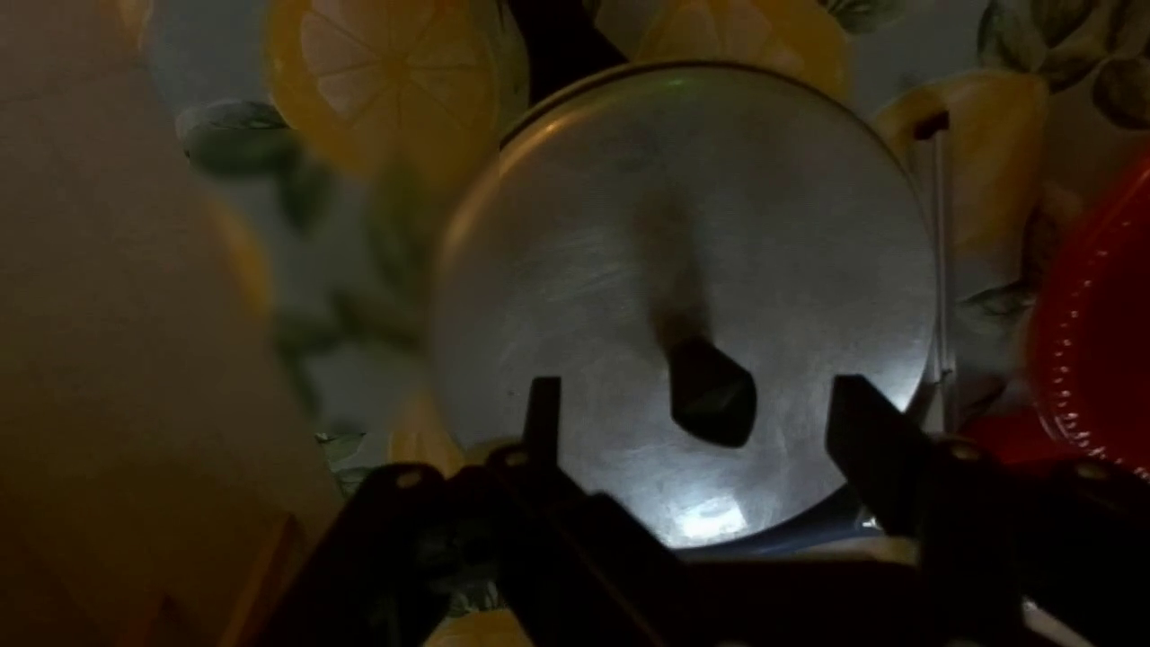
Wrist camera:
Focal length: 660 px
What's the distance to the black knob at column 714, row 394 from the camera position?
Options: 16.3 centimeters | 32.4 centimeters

16.3 centimeters

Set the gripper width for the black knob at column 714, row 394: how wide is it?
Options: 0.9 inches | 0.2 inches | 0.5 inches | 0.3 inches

0.9 inches

